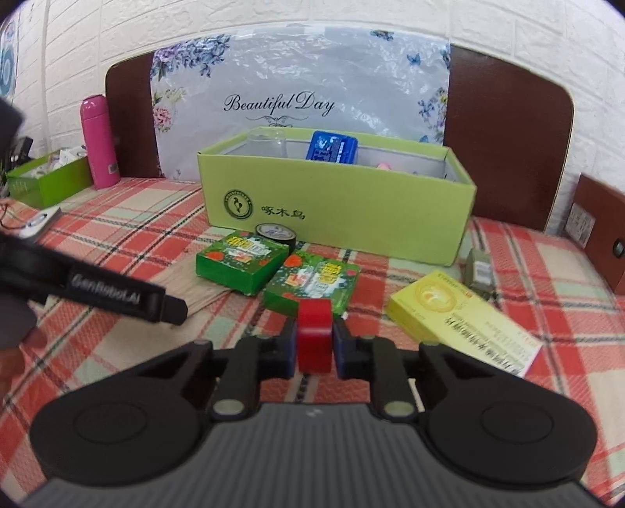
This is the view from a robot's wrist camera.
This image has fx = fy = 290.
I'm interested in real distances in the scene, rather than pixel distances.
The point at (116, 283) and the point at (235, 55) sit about 39.1 cm from each other.
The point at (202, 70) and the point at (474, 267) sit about 46.2 cm from each other.
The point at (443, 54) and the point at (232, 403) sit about 41.8 cm from each other.
